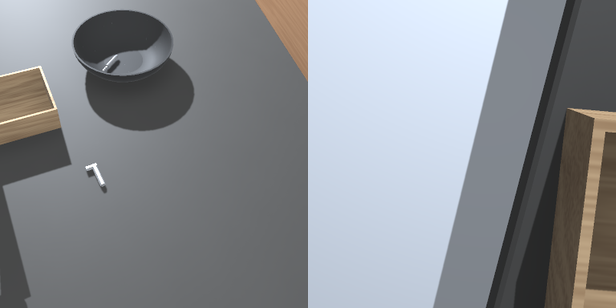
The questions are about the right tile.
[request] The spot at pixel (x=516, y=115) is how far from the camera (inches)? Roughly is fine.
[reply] 32 in
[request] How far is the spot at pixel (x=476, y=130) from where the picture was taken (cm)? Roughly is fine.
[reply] 81 cm
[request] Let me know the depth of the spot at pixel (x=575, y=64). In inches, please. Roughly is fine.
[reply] 6 in
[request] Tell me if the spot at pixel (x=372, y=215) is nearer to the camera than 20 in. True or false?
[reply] false
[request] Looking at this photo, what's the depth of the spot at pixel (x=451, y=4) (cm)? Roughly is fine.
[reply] 78 cm
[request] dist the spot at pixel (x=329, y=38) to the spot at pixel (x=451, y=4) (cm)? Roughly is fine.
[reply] 22 cm
